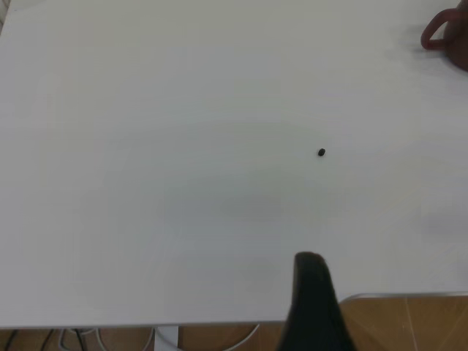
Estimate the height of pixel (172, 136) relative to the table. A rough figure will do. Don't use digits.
Zero centimetres
